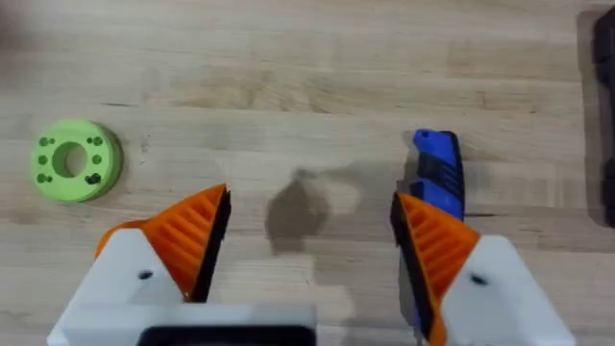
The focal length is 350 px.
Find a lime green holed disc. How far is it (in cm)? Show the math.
Location: (74, 160)
Opposite edges: (77, 120), (77, 201)
Span in the image = 201 - 120 = 81 px
True span: about 8.5 cm
Depth = focal length * true span / span in the image = 350 * 8.5 / 81 = 36.7 cm
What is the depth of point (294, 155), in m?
0.388
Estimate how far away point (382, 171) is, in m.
0.386
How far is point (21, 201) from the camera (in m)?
0.385
